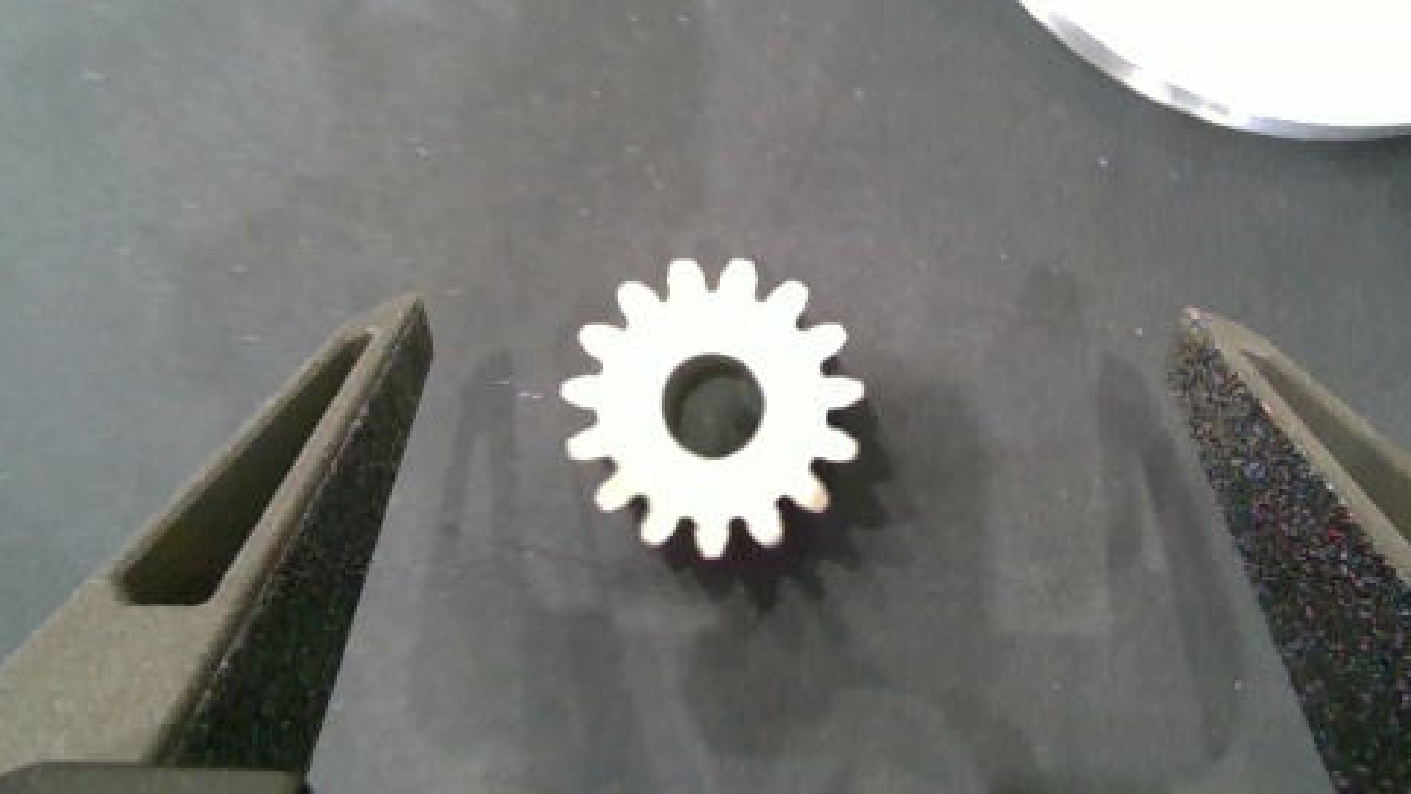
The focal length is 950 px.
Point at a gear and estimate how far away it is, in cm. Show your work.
Location: (698, 332)
Edges: (630, 326), (816, 512)
Size in pixels = √((816 − 630)² + (512 − 326)²) = 263 px
Real size ≈ 3.7 cm
Depth = focal length × real size ÷ size in pixels = 950 × 3.7 ÷ 263 = 13.4 cm
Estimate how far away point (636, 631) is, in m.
0.16
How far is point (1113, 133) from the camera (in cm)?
16.3
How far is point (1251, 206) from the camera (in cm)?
16.1
